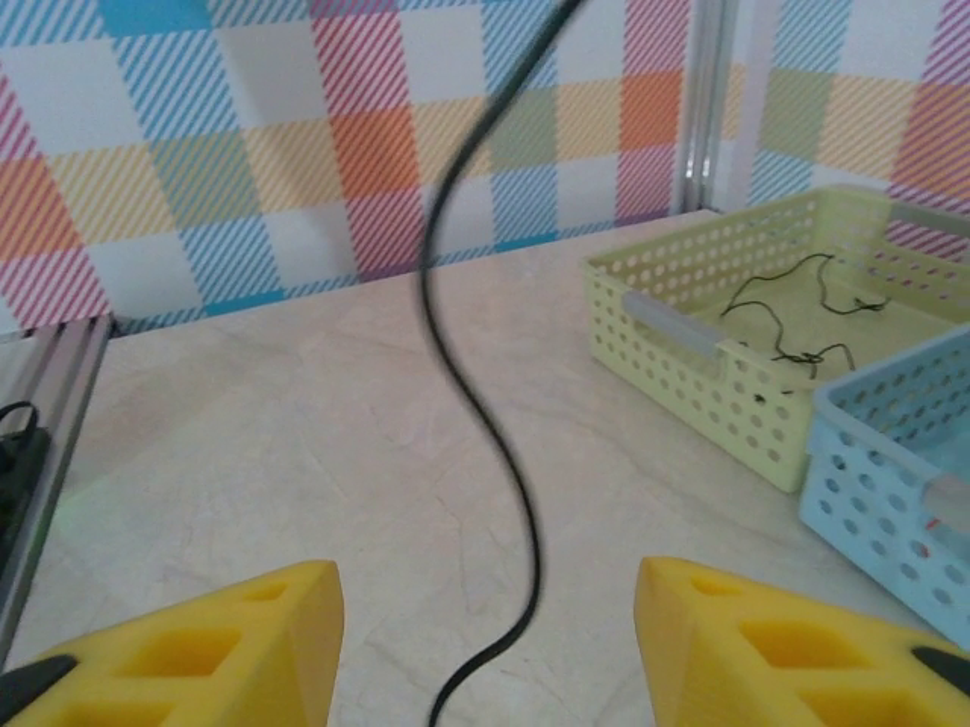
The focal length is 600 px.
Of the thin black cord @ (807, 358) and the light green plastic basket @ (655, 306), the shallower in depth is the light green plastic basket.
